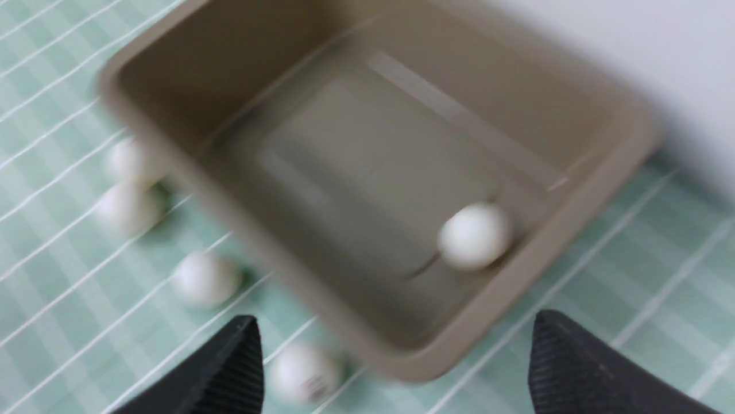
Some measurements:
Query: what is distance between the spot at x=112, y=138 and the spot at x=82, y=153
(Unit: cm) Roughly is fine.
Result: Looks like 3 centimeters.
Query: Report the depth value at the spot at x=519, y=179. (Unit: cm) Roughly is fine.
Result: Depth: 38 centimeters.
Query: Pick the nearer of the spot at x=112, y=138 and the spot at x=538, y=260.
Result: The spot at x=538, y=260 is in front.
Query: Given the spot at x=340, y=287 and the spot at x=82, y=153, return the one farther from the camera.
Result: That's the spot at x=82, y=153.
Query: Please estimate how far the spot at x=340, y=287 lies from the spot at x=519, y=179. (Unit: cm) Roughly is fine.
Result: Roughly 15 centimeters in a straight line.
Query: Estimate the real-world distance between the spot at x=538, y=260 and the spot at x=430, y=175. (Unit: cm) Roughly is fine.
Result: Estimated: 15 centimeters.
